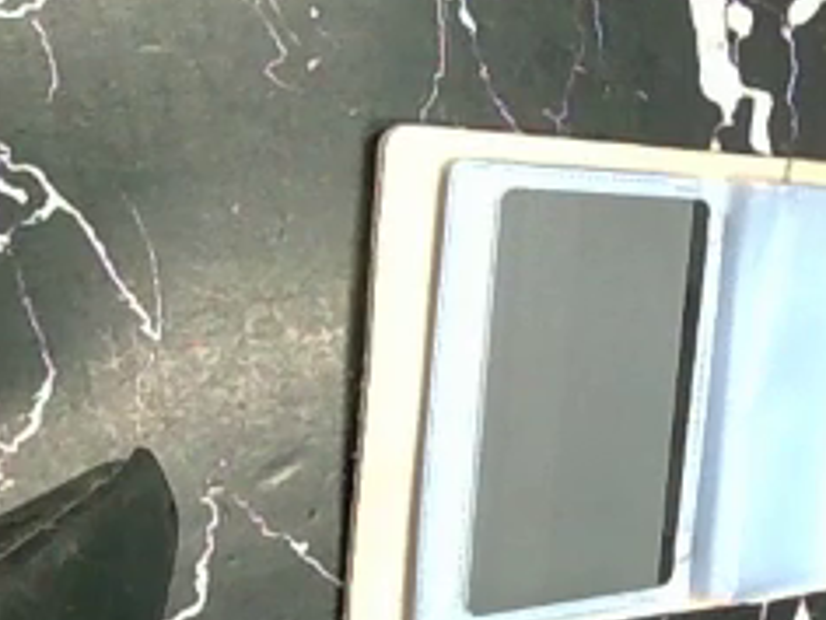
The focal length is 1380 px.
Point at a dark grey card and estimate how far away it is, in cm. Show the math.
Pixel: (579, 401)
Edges: (568, 601), (605, 193)
Size in pixels = √((605 − 568)² + (601 − 193)²) = 410 px
Actual size ≈ 8.5 cm
Depth = focal length × actual size / size in pixels = 1380 × 8.5 / 410 = 28.6 cm
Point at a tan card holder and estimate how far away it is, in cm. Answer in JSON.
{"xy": [397, 390], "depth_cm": 26.2}
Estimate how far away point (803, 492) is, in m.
0.324
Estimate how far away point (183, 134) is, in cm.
23.6
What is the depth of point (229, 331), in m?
0.246
